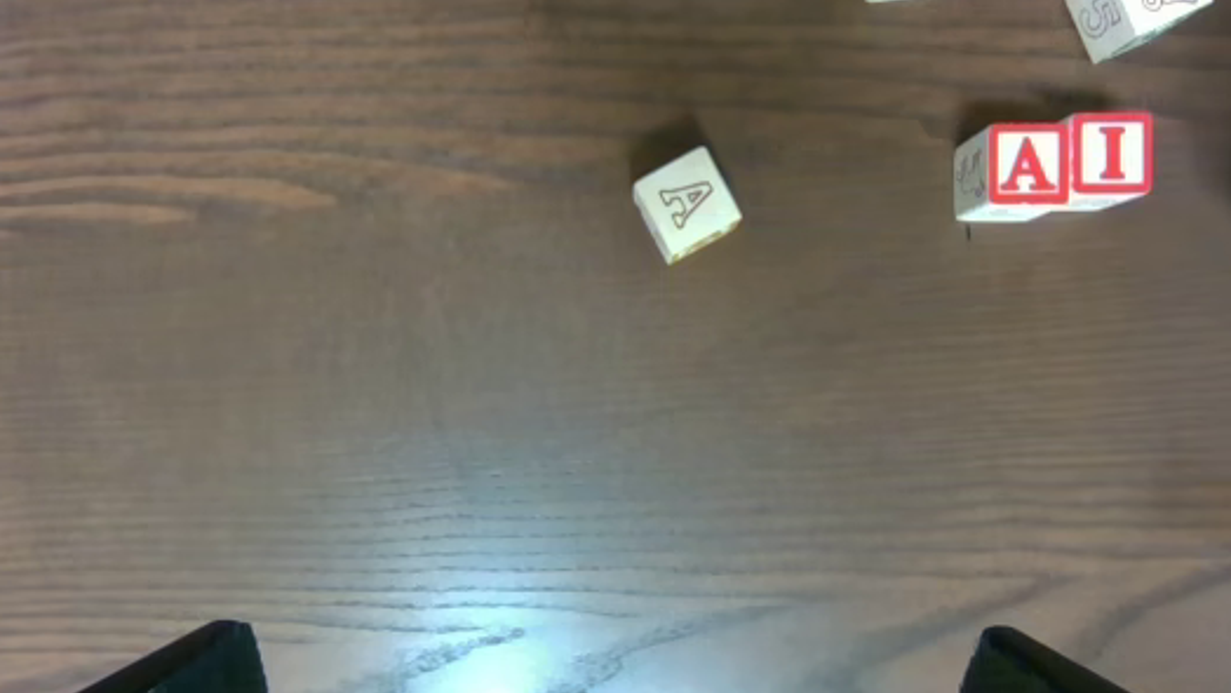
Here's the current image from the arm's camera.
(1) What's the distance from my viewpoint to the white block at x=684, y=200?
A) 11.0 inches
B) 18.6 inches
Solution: A
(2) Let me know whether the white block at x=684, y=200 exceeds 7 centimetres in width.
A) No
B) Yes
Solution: A
